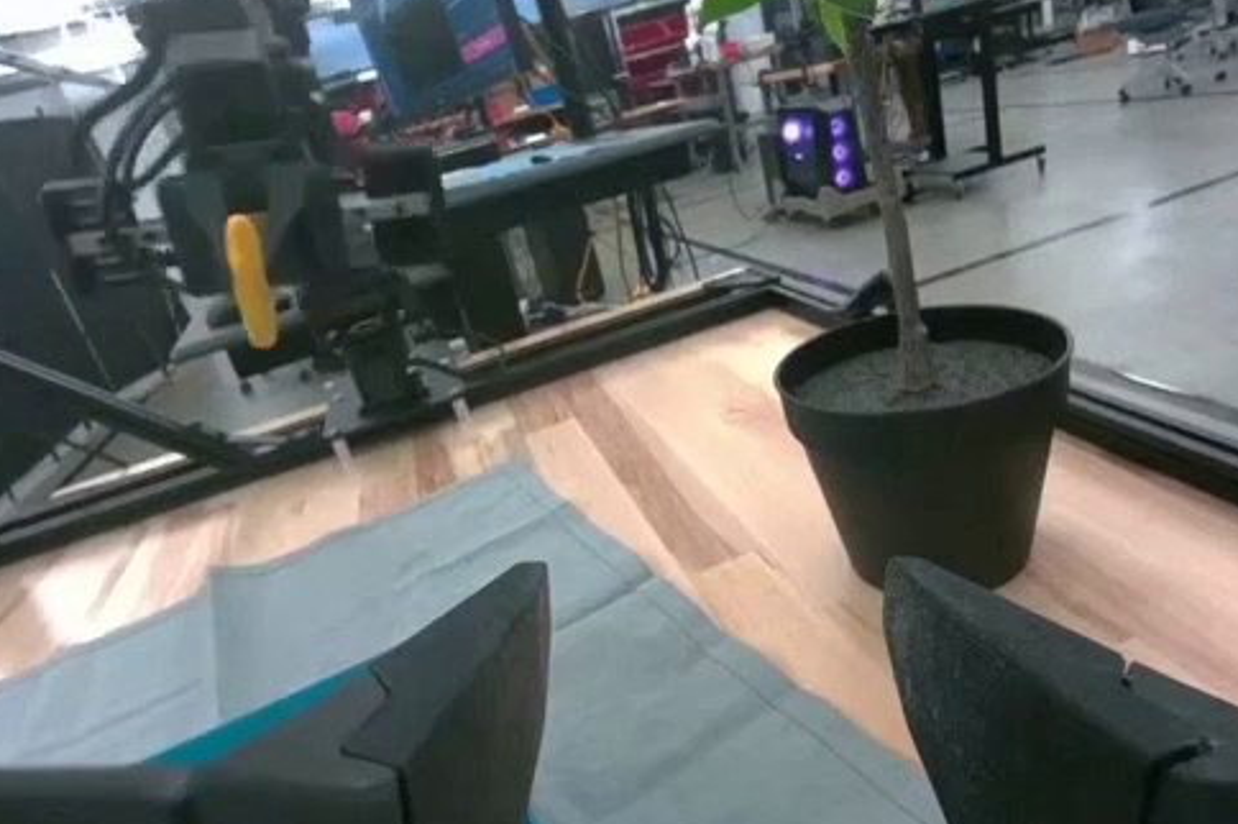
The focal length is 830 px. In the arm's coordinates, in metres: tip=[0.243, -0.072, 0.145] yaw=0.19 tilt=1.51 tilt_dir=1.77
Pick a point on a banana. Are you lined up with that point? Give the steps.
Banana: pixel (251, 275)
Going straight down, the gripper lands: below the picture
Error right in the picture ~ -0.170 m
Error up in the picture ~ 0.246 m
Picture right, in the arm's axes = (cos(yaw), sin(yaw)) = (cos(0.19), sin(0.19)) = (0.982, 0.189)
Picture up, in the arm's axes = (-sin(yaw), cos(yaw)) = (-0.189, 0.982)
Move = error right * picture right + error up * picture up = -0.170 * (0.982, 0.189) + 0.246 * (-0.189, 0.982) = (-0.213, 0.209) m
Target = tip + move = (0.243, -0.072) + (-0.213, 0.209) = (0.030, 0.137) m
Distance to move = sqrt((-0.213)**2 + 0.209**2) = 0.298 m
Lined up (within 0.02 m)? 0.298 >= 0.02, so no
